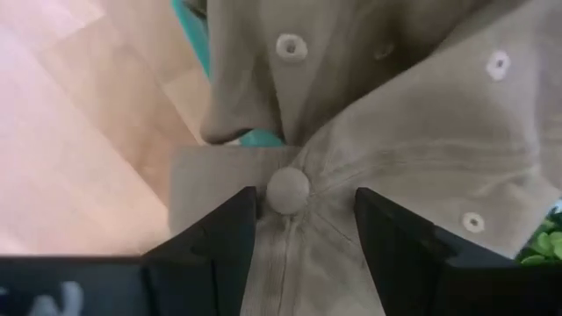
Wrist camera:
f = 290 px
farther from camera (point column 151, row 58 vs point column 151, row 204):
Point column 151, row 204
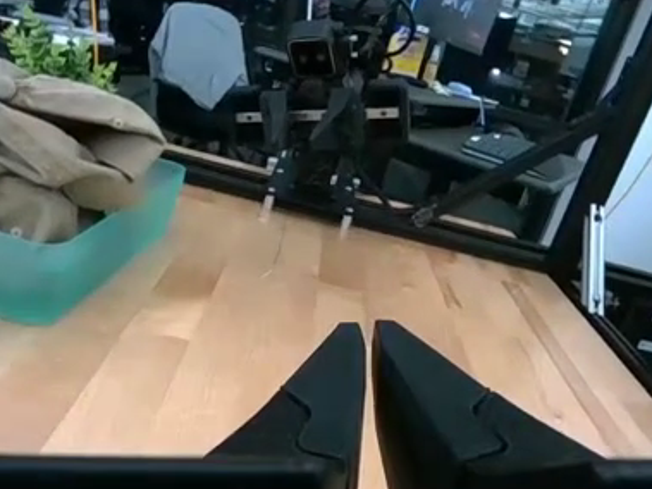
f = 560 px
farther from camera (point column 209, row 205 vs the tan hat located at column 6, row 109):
Point column 209, row 205
